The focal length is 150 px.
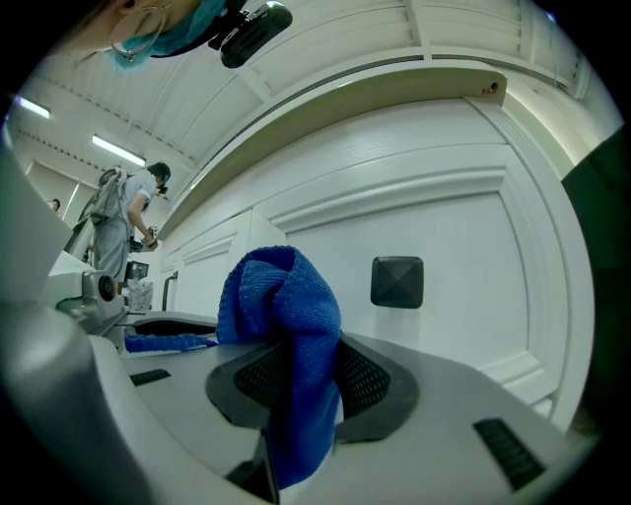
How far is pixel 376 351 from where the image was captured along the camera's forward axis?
0.220 feet

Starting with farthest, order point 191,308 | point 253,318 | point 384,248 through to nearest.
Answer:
point 191,308 → point 384,248 → point 253,318

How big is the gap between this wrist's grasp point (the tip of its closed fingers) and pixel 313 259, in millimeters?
55

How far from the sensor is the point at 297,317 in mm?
79

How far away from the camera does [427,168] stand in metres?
0.09

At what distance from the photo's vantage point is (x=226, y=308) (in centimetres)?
8.7

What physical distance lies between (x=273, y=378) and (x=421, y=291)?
96mm

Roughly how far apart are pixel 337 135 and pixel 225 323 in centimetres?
21.7

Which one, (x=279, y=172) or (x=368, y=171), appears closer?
(x=368, y=171)

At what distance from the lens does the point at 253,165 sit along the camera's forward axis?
0.22 m

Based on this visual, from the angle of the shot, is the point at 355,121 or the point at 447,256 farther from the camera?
the point at 355,121

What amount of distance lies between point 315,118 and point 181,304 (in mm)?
399

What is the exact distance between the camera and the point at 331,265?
0.384ft

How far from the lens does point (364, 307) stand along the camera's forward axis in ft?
0.33

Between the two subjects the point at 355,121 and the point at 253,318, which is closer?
the point at 253,318

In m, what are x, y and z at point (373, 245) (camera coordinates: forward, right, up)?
(0.107, 0.043, 0.009)

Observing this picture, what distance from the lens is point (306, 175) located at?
0.496 feet

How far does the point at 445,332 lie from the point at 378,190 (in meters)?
0.11

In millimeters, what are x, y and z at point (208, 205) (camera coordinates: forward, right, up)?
(263, -225, 109)

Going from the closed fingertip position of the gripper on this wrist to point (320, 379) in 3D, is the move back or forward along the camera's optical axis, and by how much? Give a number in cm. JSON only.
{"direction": "back", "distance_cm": 2.8}

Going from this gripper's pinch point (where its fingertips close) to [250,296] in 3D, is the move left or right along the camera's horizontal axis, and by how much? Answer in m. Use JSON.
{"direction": "left", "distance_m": 0.029}

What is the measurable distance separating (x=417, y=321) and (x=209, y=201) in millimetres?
383

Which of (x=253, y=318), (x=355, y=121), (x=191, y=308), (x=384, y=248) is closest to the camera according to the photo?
(x=253, y=318)

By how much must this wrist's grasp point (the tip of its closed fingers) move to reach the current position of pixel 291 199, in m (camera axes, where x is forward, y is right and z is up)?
(0.038, -0.018, 0.112)

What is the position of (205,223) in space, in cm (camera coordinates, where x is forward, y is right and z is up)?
(24.6, -21.3, 6.7)

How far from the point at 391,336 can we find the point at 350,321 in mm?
31

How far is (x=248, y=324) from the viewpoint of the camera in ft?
0.26
